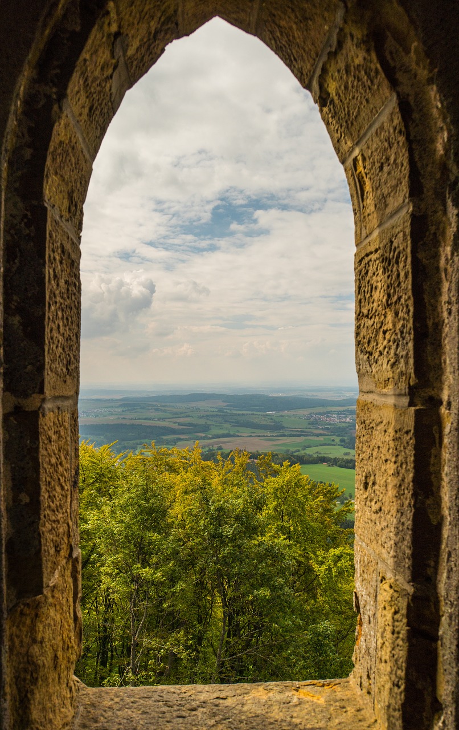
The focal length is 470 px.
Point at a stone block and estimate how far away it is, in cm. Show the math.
Location: (385, 311)
Edges: (383, 391), (388, 228)
Size in pixels = √((388 - 383)² + (391 - 228)²) = 163 px
Real size ≈ 42.0 cm
Depth = focal length × real size / size in pixels = 470 × 42.0 / 163 = 121.1 cm
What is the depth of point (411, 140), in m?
1.163
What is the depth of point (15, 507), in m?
1.138
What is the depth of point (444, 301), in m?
1.151
